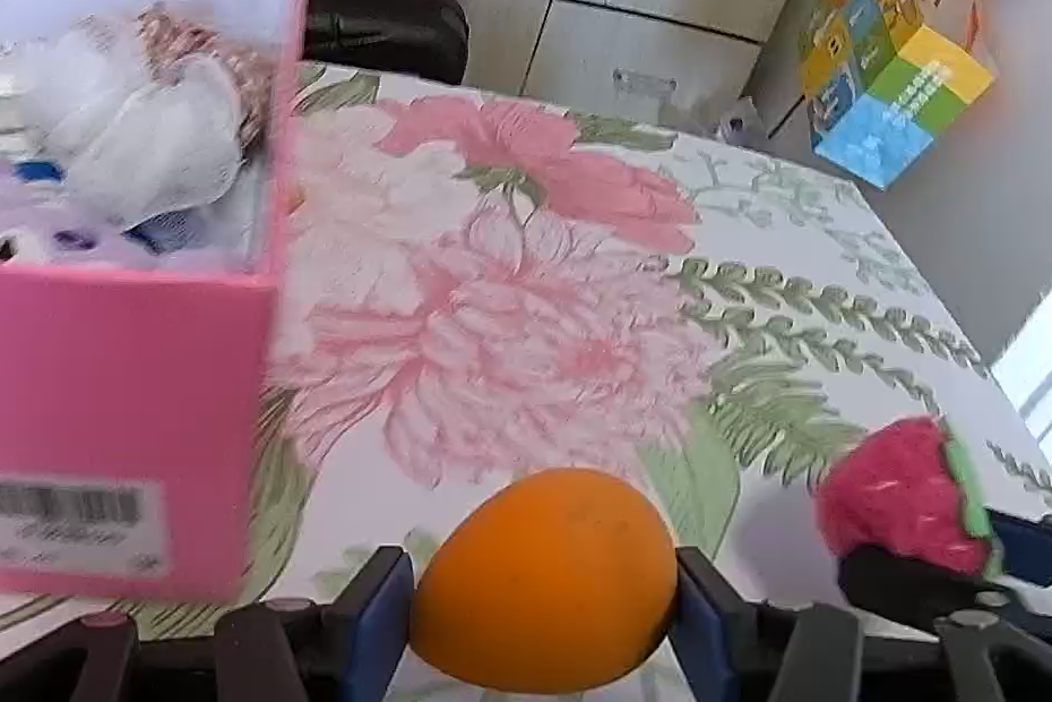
### If a spotlight sweeping sideways lit the fuzzy pink strawberry toy @ column 907, row 489 first and then the orange egg-shaped soft toy @ column 550, row 591, which way was it moving, left or right?
left

### Leaving out the nearer of the orange egg-shaped soft toy @ column 550, row 591 and the fuzzy pink strawberry toy @ column 907, row 489 to the camera, is the orange egg-shaped soft toy @ column 550, row 591 the one left?
no

### If a tracker's offset is estimated x minus true x (rightward positive), and it put the estimate on the orange egg-shaped soft toy @ column 550, row 591 when the truth was the fuzzy pink strawberry toy @ column 907, row 489, is the offset negative or positive?
negative

